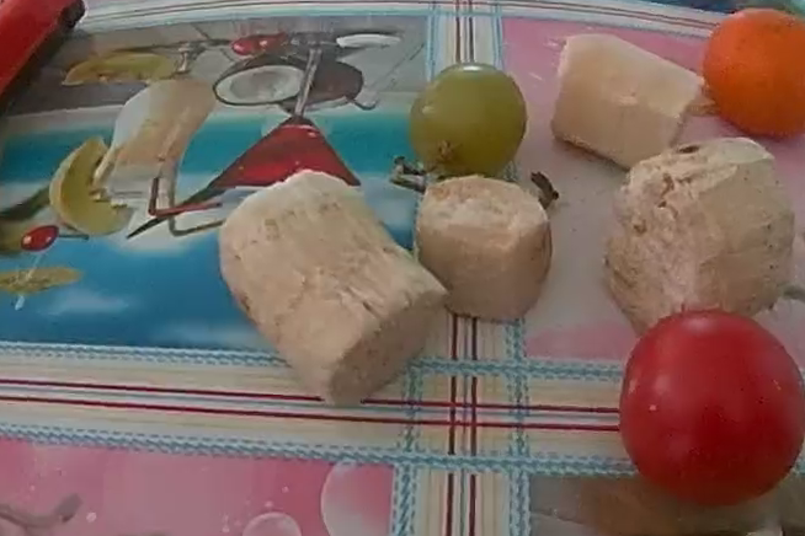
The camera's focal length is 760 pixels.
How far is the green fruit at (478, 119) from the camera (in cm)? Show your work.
True size ≈ 2.5 cm
Edges: (410, 119), (526, 119)
Apparent size = 526 - 410 = 116 px
Depth = focal length × true size / apparent size = 760 × 2.5 / 116 = 16.4 cm
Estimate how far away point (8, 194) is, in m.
0.168
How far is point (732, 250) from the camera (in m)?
0.121
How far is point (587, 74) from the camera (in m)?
0.152
